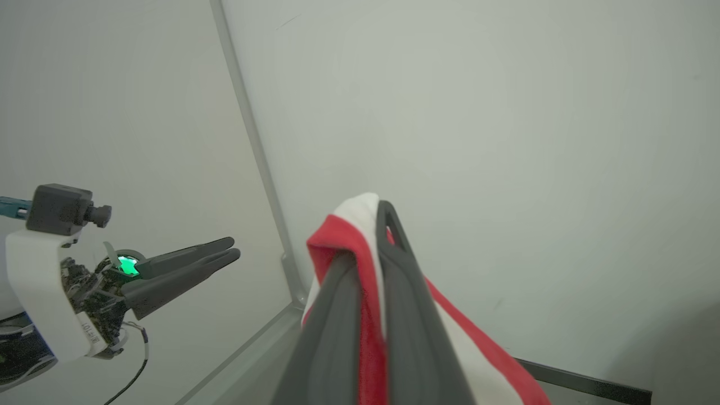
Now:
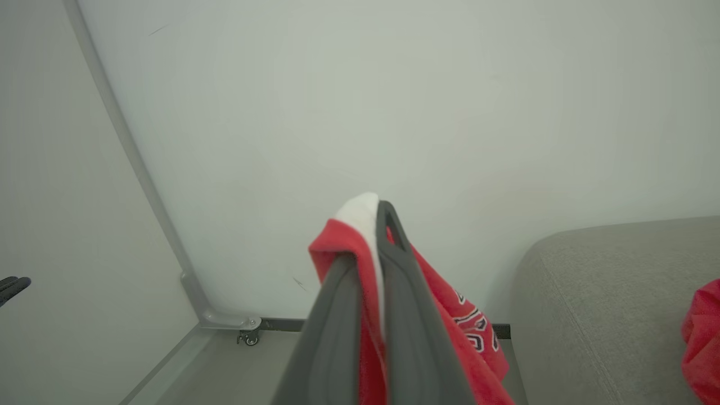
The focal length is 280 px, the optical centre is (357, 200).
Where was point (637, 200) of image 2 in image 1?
out of view
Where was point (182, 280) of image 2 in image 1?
[282, 261]
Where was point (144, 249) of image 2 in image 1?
[256, 228]
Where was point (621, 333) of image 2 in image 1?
out of view
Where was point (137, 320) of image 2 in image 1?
[243, 291]
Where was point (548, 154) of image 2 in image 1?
out of view
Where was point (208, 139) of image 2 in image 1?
[325, 134]
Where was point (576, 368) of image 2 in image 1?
out of view
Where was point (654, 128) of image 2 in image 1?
out of view
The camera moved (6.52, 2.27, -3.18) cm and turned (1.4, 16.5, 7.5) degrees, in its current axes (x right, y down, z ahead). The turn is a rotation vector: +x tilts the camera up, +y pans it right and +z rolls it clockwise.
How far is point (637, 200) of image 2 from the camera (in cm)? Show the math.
Same point in image 1: out of view, so can't triangulate
Estimated depth ≈ 45.9 cm
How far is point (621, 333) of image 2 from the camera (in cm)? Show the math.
Same point in image 1: out of view, so can't triangulate
Estimated depth ≈ 26.8 cm
